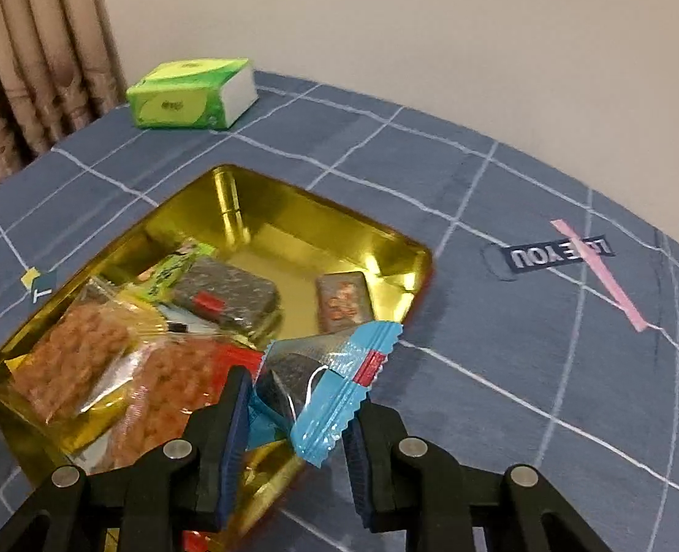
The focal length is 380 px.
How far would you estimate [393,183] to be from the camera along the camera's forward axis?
33.7 centimetres

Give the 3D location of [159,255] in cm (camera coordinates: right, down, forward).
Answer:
(-12.9, -1.5, 24.9)

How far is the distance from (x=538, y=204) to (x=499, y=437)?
0.237 meters

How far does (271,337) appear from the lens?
0.757 ft

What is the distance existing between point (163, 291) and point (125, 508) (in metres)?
0.188

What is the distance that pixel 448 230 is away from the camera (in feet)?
0.988

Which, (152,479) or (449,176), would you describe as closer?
(152,479)

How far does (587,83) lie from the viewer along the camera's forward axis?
30.1 cm

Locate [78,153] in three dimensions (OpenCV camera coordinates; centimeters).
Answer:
(-32.4, -15.8, 37.6)

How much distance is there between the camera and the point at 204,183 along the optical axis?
262 mm

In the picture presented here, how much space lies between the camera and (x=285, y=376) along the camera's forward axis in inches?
4.05

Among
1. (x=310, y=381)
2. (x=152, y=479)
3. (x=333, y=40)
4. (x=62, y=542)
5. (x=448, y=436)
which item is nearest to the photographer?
(x=62, y=542)

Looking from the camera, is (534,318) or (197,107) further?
(197,107)

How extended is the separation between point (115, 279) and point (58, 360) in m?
0.082

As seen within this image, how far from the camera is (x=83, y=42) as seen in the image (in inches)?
23.60

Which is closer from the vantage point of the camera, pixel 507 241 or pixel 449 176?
pixel 507 241

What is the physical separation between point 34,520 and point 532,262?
0.329m

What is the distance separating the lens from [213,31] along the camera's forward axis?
1.692 ft

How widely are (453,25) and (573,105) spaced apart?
15.9cm

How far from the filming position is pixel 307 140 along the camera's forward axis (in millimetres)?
379

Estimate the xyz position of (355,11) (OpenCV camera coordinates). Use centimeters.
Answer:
(3.1, -32.9, 39.1)

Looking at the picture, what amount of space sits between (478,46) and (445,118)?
0.344 ft

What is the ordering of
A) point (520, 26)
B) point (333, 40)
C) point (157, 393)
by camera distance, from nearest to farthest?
point (157, 393) < point (520, 26) < point (333, 40)
